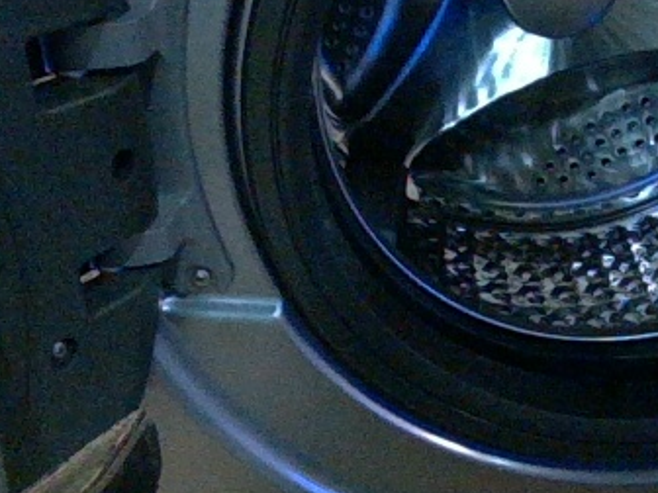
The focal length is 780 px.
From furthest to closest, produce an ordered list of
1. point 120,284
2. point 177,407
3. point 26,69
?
point 177,407
point 120,284
point 26,69

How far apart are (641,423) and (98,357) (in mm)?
282

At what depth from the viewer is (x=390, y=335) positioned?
397 mm

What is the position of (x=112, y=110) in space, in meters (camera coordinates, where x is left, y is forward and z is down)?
(0.078, 0.296, -0.049)

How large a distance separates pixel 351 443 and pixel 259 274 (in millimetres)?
111

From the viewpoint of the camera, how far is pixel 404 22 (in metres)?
0.73

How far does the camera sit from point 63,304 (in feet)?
0.97

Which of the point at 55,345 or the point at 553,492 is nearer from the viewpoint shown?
the point at 55,345

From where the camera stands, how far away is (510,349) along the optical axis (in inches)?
17.76

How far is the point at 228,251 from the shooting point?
36.7 cm

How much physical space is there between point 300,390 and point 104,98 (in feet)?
0.59

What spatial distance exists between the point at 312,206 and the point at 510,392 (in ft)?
0.51

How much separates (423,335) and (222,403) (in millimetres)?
112

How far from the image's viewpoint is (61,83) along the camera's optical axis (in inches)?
11.21

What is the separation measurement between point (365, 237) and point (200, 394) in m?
0.12

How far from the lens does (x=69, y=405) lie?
311mm

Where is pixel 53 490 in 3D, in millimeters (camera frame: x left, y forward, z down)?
(28, 81, 25)

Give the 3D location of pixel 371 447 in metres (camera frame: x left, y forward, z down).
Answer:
(-0.023, 0.416, 0.108)

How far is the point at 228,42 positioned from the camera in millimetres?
317

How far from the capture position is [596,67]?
29.30 inches

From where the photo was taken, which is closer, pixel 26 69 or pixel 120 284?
pixel 26 69

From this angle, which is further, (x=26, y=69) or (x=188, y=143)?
(x=188, y=143)

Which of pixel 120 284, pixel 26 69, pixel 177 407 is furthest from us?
pixel 177 407
